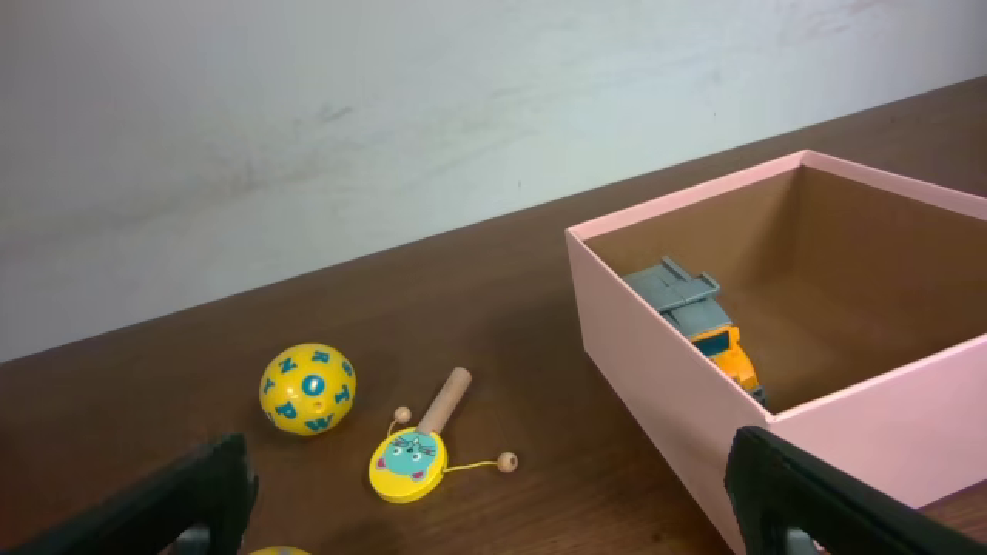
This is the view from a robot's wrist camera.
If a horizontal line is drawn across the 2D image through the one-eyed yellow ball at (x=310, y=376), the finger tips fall below it.
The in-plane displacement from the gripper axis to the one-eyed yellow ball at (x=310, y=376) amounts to 122 millimetres left and 132 millimetres down.
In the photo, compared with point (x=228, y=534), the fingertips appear higher.
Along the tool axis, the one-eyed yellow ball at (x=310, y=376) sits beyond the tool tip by 198 millimetres.
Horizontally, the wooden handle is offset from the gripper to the left.
